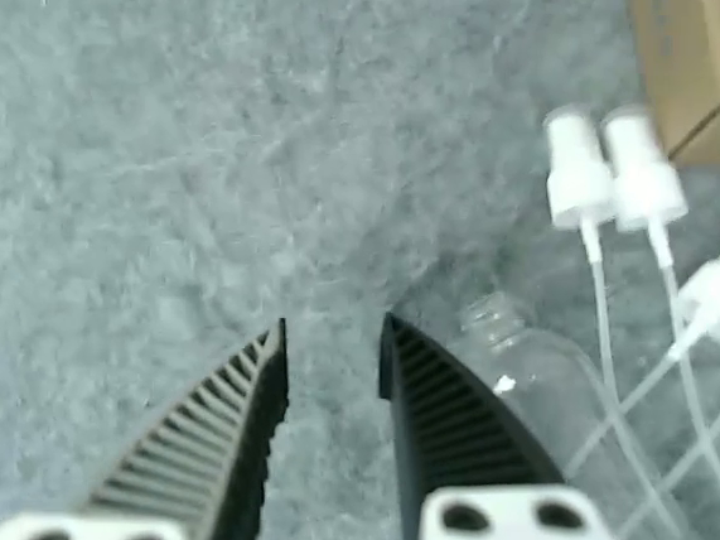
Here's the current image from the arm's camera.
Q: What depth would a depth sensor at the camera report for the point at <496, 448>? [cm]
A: Estimated at 9.1 cm.
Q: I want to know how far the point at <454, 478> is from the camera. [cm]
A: I'd say 8.6 cm.
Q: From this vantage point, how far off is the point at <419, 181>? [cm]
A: I'd say 22.0 cm.
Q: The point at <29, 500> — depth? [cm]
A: Roughly 20.8 cm from the viewpoint.
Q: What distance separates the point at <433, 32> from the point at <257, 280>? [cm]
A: Just about 12.3 cm.
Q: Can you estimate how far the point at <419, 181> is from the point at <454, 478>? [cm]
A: That's roughly 14.9 cm.
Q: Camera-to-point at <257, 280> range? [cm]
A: Approximately 21.9 cm.
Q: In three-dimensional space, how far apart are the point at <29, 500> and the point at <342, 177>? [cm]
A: About 16.7 cm.
